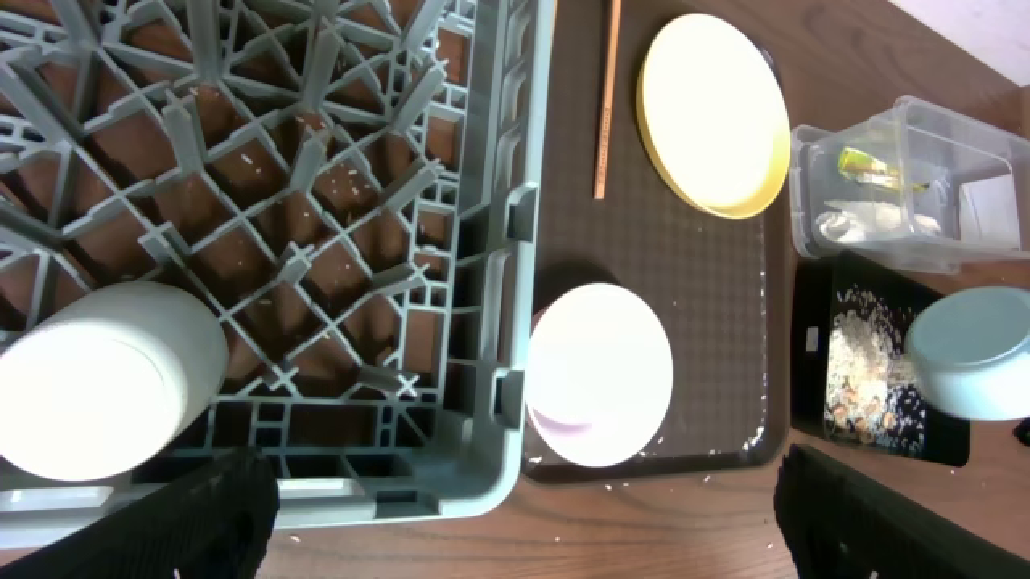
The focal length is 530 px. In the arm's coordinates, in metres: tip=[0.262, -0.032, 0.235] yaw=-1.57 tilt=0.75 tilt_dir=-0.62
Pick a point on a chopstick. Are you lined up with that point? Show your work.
Chopstick: at (599, 182)
Going straight down, the gripper lands at: (321, 395)
Gap right in the image ≈ 0.198 m
Gap up in the image ≈ 0.160 m
Image right, in the arm's axes = (cos(yaw), sin(yaw)) = (cos(-1.57), sin(-1.57)) = (0.001, -1.000)
Image up, in the arm's axes = (-sin(yaw), cos(yaw)) = (1.000, 0.001)
Move = gap right × image right + gap up × image up = 0.198 × (0.001, -1.000) + 0.160 × (1.000, 0.001) = (0.160, -0.198) m
Target = tip + move = (0.262, -0.032) + (0.160, -0.198) = (0.422, -0.230) m
Distance to move = √(0.160² + (-0.198)²) = 0.255 m
Lined up (within 0.02 m)? 0.255 ≥ 0.02, so no
